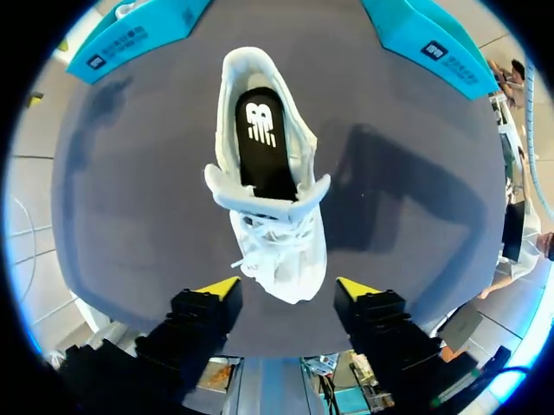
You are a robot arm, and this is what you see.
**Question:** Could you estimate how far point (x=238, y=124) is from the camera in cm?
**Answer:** around 19.2 centimetres

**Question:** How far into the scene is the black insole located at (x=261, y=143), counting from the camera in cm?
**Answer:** around 19.4 centimetres

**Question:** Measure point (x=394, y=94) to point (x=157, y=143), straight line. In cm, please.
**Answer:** around 41.3 centimetres

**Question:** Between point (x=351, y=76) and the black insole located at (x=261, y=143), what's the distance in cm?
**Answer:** around 20.6 centimetres

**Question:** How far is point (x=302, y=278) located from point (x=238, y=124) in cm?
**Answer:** around 19.0 centimetres

